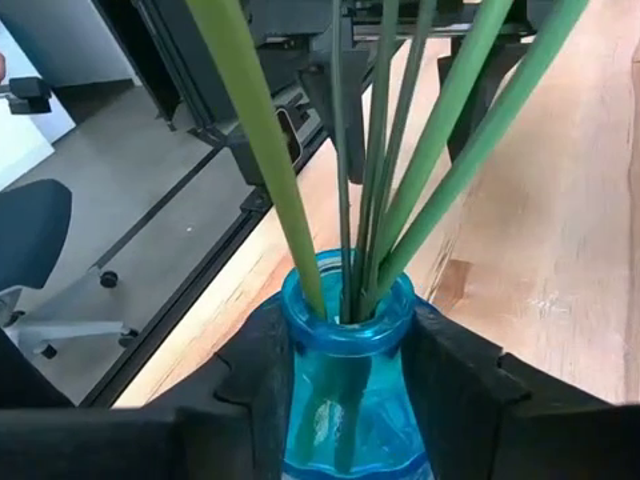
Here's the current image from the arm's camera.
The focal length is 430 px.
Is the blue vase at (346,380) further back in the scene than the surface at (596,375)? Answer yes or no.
No
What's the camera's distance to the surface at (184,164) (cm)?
Maybe 233.2 cm.
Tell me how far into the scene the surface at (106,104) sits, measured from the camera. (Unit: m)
The surface at (106,104) sits about 3.490 m away.
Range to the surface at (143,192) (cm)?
I'd estimate 223.2 cm.
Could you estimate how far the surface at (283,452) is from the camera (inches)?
Estimated at 3.4 in.
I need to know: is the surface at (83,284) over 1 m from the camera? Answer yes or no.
Yes
